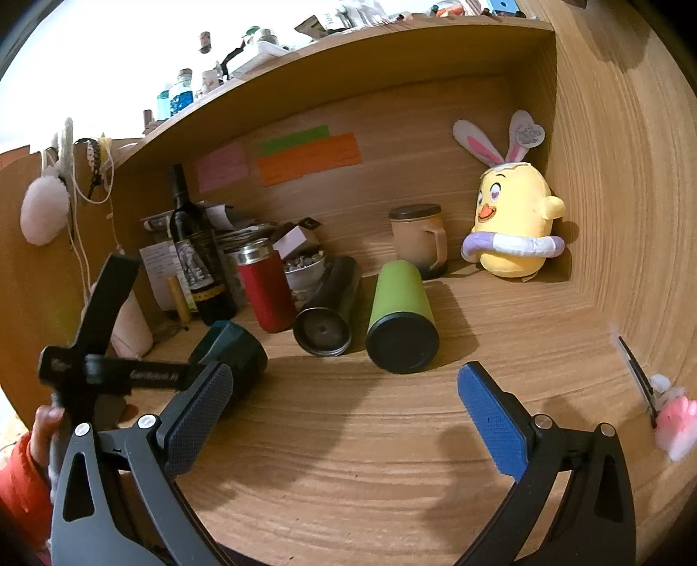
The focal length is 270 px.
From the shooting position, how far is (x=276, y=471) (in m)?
0.162

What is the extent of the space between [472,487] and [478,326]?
0.196 meters

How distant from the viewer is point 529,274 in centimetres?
32.5

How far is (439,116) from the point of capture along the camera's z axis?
388 mm

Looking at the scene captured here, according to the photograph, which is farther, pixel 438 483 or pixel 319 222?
pixel 319 222

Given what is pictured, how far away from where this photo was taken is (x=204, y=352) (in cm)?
22.6

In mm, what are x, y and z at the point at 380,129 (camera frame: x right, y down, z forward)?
(67, -291, 424)

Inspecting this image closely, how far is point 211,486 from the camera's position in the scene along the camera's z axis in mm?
148

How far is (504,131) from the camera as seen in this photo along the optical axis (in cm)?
36.2

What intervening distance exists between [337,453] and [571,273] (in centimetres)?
39.3

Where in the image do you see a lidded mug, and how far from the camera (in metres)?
[418, 239], 0.398 metres

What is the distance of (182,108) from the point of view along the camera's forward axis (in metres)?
0.305

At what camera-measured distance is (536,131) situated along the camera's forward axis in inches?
11.08

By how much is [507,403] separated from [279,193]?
53.9 centimetres

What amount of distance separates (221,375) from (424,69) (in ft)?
1.509

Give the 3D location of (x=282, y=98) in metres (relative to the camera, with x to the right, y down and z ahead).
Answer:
(-0.095, -0.299, 0.336)

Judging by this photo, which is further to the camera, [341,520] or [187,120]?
[187,120]

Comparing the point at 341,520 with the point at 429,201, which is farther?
the point at 429,201
